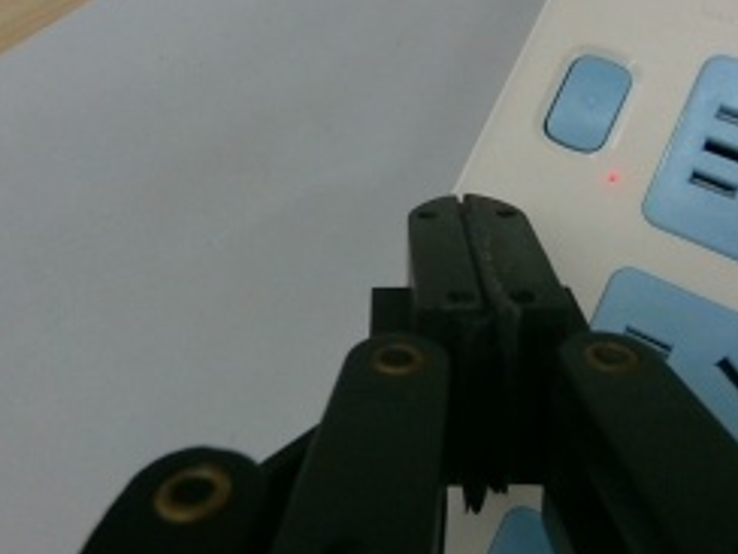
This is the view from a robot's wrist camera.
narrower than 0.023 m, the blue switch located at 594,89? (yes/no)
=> Yes.
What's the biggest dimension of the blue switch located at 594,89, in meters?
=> 0.02 m.
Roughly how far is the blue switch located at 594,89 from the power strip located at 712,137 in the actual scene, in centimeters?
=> 2 cm.
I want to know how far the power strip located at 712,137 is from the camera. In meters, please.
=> 0.11 m.
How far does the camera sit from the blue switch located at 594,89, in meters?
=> 0.12 m.
